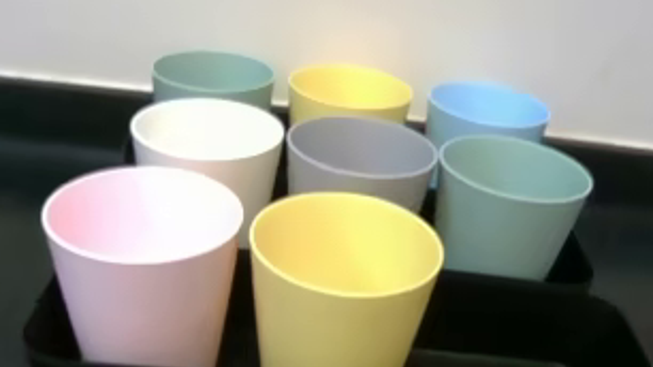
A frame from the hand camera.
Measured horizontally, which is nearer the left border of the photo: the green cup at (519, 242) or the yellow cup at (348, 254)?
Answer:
the yellow cup
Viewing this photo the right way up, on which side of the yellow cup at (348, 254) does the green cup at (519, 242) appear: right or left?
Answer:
right
